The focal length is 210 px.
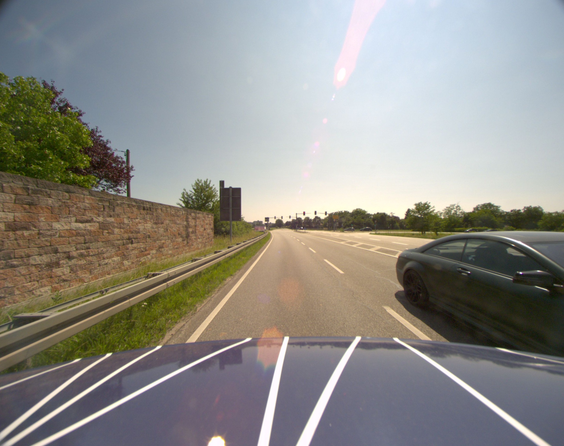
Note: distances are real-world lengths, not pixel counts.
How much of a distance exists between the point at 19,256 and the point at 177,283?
2509 mm

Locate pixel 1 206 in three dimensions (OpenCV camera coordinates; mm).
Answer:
(-4469, -255, 3513)

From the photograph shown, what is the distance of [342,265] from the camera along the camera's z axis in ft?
29.3

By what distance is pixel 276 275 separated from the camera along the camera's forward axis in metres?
7.44

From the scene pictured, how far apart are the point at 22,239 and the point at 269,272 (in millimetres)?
6072

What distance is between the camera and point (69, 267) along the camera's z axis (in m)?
4.59

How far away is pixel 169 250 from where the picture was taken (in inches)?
341

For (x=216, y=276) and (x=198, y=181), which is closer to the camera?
(x=216, y=276)

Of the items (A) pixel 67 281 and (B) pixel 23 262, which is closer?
(B) pixel 23 262

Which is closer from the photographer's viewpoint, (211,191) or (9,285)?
(9,285)

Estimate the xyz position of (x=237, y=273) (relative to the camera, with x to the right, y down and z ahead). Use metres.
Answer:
(-1.68, 1.90, 7.95)

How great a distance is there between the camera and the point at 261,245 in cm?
1898

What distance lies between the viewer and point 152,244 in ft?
24.7

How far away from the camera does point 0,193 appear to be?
3491mm

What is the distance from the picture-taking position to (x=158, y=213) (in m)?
7.95

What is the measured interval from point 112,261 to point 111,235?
0.70 meters

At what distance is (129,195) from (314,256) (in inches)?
608

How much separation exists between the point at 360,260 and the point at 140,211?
9.30m

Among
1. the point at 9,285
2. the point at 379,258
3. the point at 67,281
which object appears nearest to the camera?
the point at 9,285

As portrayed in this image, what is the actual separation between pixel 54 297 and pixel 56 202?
1880 mm

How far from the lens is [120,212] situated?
6.06 metres

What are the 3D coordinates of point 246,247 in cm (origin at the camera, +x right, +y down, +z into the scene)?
(-208, 146, 1238)

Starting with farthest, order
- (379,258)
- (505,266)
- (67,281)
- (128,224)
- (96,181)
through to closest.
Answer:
(379,258)
(96,181)
(128,224)
(67,281)
(505,266)
